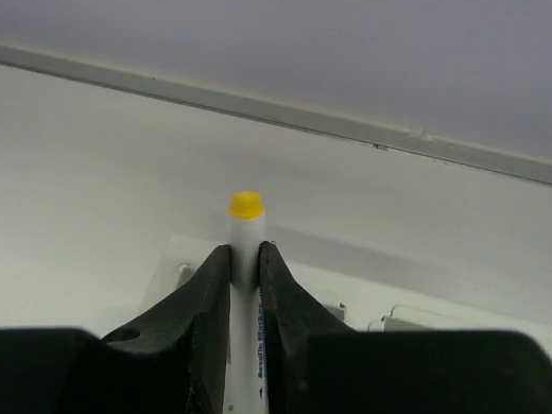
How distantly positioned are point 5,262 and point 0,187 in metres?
0.077

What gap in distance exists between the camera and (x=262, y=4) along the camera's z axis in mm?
359

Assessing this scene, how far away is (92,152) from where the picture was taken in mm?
383

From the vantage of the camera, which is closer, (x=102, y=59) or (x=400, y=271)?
(x=400, y=271)

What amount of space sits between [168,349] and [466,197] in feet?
1.180

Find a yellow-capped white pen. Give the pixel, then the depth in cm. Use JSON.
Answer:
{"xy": [244, 223], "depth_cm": 13.6}

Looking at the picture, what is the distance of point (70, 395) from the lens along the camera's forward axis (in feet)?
0.109

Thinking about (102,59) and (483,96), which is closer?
(483,96)

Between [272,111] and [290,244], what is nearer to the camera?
[290,244]

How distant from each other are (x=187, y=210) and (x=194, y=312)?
27.3 cm

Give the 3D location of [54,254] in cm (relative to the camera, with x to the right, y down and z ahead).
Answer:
(-17.7, 3.8, 32.8)

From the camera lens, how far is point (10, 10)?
1.429ft

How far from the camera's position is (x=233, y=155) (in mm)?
387

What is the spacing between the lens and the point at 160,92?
0.449 metres

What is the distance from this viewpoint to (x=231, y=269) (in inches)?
5.61

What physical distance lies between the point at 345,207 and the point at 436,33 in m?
0.160

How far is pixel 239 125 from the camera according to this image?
16.01 inches

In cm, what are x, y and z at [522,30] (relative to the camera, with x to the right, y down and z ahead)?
(18.8, -13.5, 32.2)
